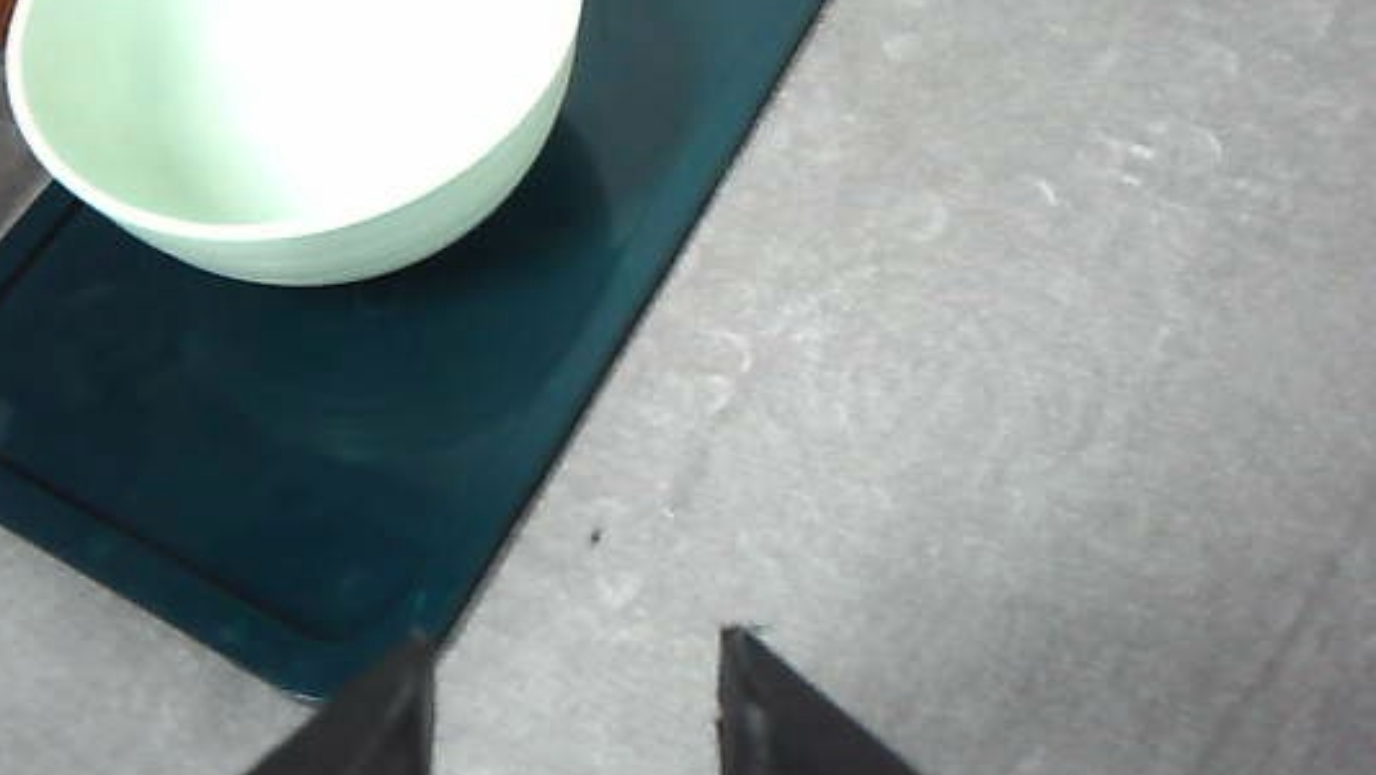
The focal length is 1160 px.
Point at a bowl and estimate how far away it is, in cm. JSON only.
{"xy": [287, 50], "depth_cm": 32.2}
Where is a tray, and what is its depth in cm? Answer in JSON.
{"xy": [300, 471], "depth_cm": 27.9}
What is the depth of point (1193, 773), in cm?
23.5
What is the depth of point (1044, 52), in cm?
31.6
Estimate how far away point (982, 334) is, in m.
0.282
